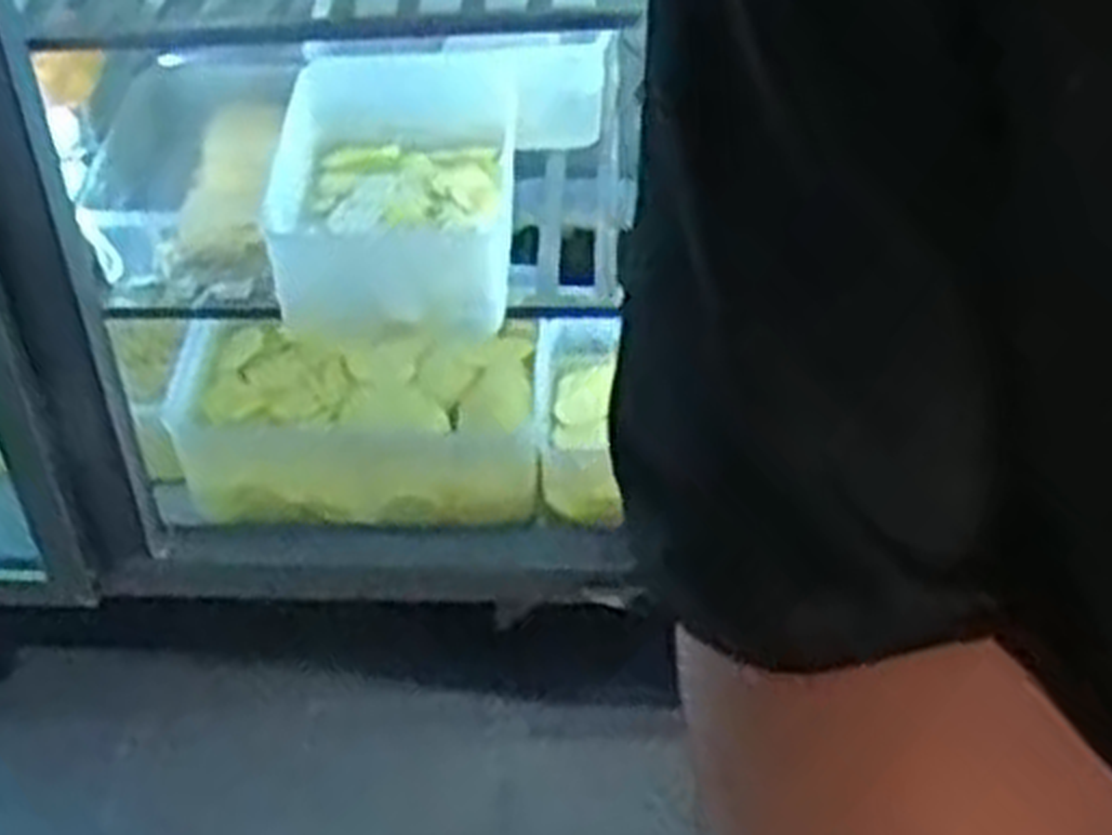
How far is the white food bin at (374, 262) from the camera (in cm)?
148.9
